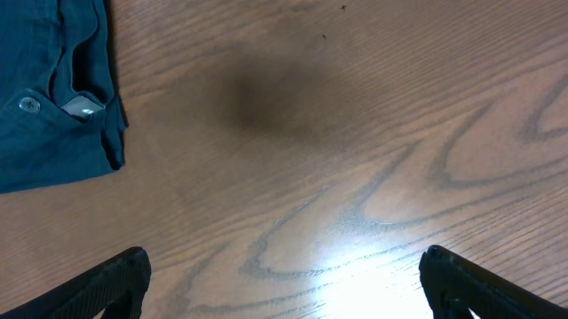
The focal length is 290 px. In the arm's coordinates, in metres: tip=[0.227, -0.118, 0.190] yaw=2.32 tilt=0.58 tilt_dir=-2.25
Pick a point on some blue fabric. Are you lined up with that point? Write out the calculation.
Blue fabric: at (59, 147)
Spot straight below the gripper: (303, 215)
Gap right in the image ≈ -0.254 m
Gap up in the image ≈ 0.068 m
Image right, in the arm's axes = (cos(yaw), sin(yaw)) = (cos(2.32), sin(2.32)) = (-0.681, 0.732)
Image up, in the arm's axes = (-sin(yaw), cos(yaw)) = (-0.732, -0.681)
Move = gap right · image right + gap up · image up = -0.254 · (-0.681, 0.732) + 0.068 · (-0.732, -0.681) = (0.123, -0.232) m
Goal = tip + move = (0.227, -0.118) + (0.123, -0.232) = (0.350, -0.350) m
Distance to move = √(0.123² + (-0.232)²) = 0.263 m
Lined up (within 0.02 m)? 0.263 ≥ 0.02, so no
